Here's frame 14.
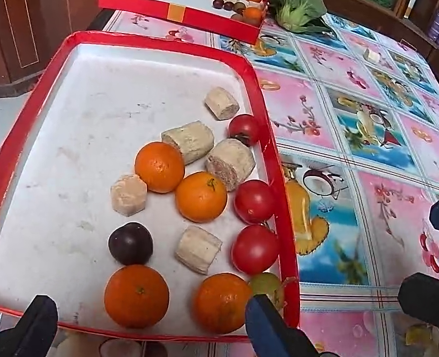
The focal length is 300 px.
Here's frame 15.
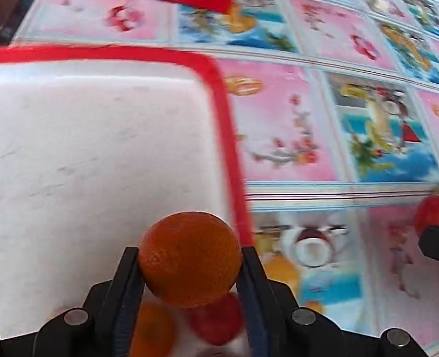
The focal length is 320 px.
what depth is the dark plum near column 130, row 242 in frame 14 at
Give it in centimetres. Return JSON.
{"value_cm": 16.3}
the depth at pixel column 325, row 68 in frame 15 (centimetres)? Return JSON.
{"value_cm": 31.4}
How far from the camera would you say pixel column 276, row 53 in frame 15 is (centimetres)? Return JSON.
{"value_cm": 30.7}
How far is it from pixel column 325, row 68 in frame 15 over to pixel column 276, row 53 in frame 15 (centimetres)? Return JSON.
{"value_cm": 5.5}
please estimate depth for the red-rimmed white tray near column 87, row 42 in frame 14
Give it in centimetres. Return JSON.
{"value_cm": 29.7}
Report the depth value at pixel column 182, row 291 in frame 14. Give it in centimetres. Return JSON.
{"value_cm": 17.8}
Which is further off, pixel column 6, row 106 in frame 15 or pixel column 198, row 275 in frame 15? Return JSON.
{"value": "pixel column 6, row 106 in frame 15"}
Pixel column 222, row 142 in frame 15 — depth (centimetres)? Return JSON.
{"value_cm": 22.7}
